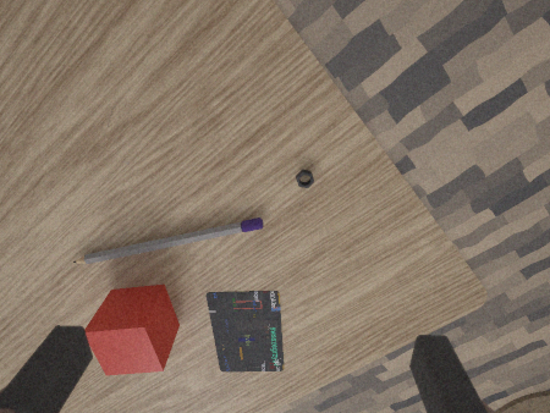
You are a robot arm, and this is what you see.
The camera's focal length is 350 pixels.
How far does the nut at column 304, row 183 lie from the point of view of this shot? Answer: It's about 8 inches away.
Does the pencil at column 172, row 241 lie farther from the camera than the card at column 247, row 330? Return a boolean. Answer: False
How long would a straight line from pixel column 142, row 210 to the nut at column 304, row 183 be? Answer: It comes to 4 inches.
